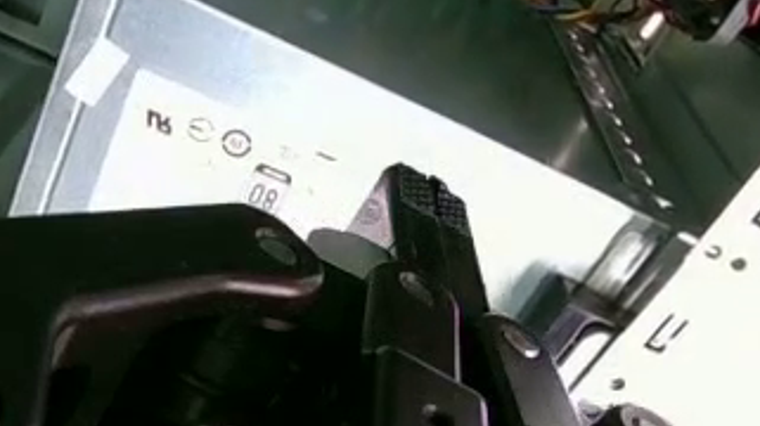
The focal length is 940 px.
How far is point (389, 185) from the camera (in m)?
0.156
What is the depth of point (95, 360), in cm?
9.4
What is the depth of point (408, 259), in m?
0.136
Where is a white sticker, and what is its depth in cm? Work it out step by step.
Position in the image: (105, 57)
Edges: (76, 99), (116, 46)
Apparent size = √((116 − 76)² + (99 − 46)²) = 66 px
Actual size ≈ 1.5 cm
Distance = focal length × actual size / apparent size = 940 × 1.5 / 66 = 21.4 cm
